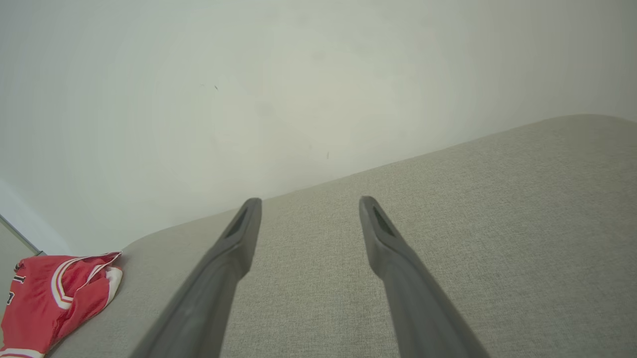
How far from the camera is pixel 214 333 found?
6.4cm

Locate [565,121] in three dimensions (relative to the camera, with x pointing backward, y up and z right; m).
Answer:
(-0.361, 0.119, 0.383)

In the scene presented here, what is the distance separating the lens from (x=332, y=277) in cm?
25.8

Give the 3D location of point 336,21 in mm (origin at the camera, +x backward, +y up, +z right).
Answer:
(-475, 350, 33)

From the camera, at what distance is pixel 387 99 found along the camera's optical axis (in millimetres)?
530

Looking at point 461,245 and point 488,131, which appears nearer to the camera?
point 461,245

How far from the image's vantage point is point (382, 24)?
0.466 meters

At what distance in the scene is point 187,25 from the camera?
516 millimetres

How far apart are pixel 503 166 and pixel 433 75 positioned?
282 mm

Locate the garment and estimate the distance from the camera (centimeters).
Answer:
(54, 293), 38.7 centimeters

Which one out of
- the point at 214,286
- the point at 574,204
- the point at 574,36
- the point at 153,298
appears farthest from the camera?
the point at 574,36

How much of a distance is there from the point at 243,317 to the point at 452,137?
1.798ft

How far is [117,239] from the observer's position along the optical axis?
88.6 cm

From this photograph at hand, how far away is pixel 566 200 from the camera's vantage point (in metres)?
0.230

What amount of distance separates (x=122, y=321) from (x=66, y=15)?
73.2 centimetres

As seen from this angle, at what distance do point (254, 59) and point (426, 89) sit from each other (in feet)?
1.234

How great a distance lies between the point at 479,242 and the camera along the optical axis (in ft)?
0.749

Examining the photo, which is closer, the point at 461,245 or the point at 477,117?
the point at 461,245
